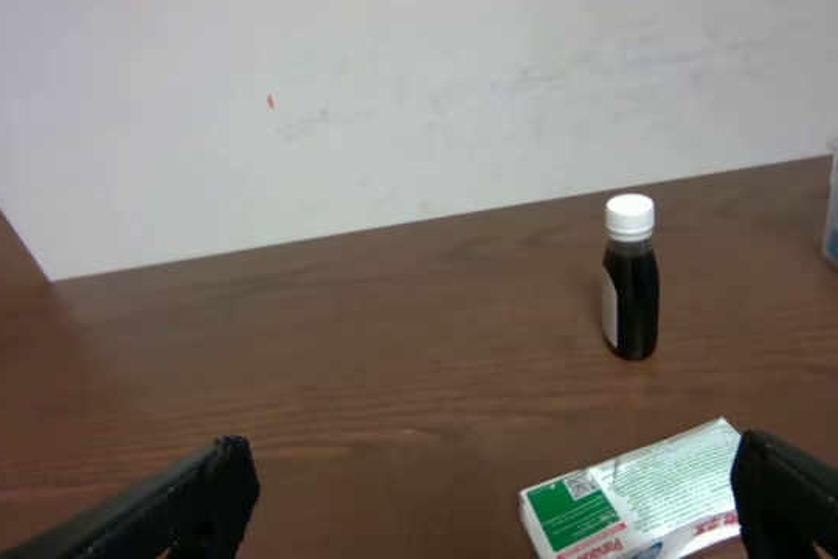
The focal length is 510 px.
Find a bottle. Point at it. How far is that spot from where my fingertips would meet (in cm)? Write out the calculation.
Where the fingertips would meet: pixel (476, 459), depth ≈ 9.5 cm
Bottle: pixel (630, 286), depth ≈ 32.9 cm
Forward = object depth - fingertip depth = 32.9 - 9.5 = 23.4 cm
Right of the fingertips ≈ 9.9 cm
Down from the fingertips ≈ -3.0 cm
Total distance = √(forward² + right² + down²) = √(23.4² + 9.9² + (-3.0)²) = 25.6 cm
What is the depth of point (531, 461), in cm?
29.9
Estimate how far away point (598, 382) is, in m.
0.34
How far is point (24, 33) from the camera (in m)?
0.50
